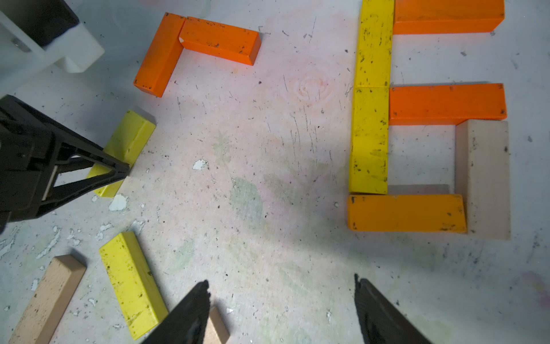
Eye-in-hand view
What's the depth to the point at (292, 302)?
17.3 cm.

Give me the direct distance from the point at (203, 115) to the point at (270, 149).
8.6 cm.

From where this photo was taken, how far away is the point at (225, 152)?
20.5 cm.

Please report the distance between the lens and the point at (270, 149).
19.8 cm.

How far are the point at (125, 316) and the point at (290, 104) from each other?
24.6 cm.

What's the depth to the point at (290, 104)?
20.2 cm.

